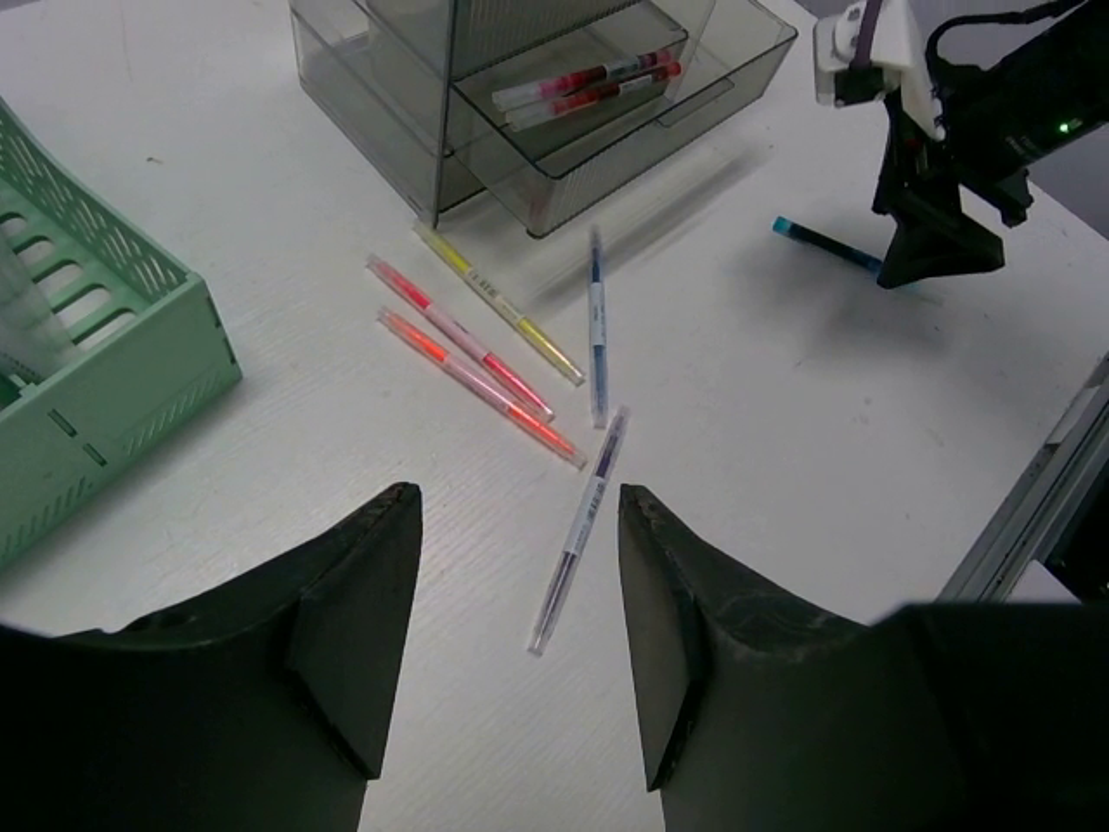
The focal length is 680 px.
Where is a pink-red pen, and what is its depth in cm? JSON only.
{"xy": [506, 377], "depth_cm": 41.1}
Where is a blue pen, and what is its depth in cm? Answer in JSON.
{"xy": [598, 333], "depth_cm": 43.7}
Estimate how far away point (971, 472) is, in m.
0.451
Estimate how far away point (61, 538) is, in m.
0.329
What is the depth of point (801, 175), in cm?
54.8
